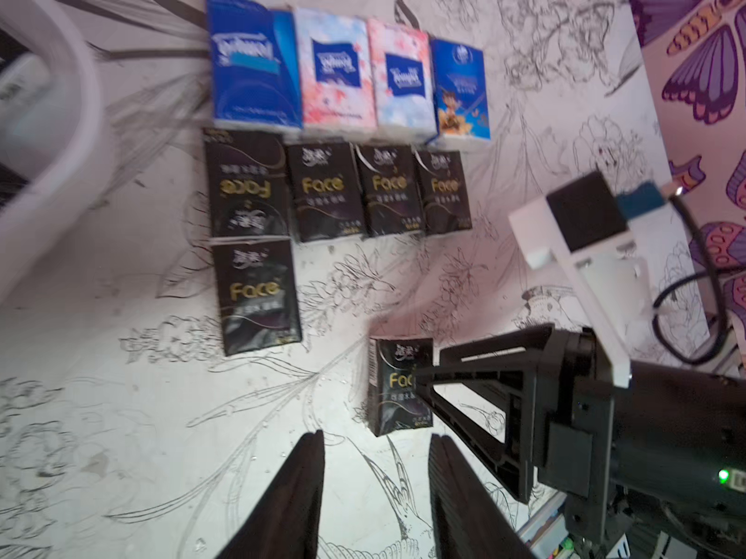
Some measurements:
1. Please state the horizontal and vertical adjustment that aligns the gripper's axis with the storage box at (42, 194). Give it in millimetres.
left 131 mm, up 59 mm
2. Estimate how much forward motion is left before the fingertips draw level with the lone packet at (257, 296). Give it in millimetres.
101 mm
3. How far to the side of the end effector does the lone packet at (257, 296) lie in millimetres?
left 73 mm
4. How far must you still advance to be level with the storage box at (42, 194) in millimetres?
60 mm
